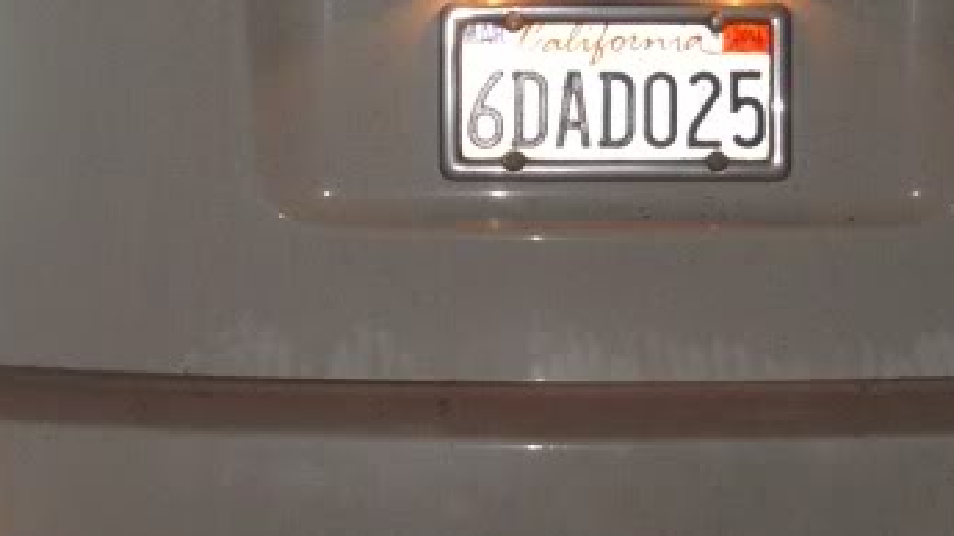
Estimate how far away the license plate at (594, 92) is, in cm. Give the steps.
Opposite edges: (440, 94), (789, 92)
True size ≈ 30.9 cm
Apparent size = √((789 − 440)² + (94 − 92)²) = 349 px
Focal length ≈ 3110 px
Distance from the camera = focal length × true size / apparent size = 3110 × 30.9 / 349 = 275.4 cm
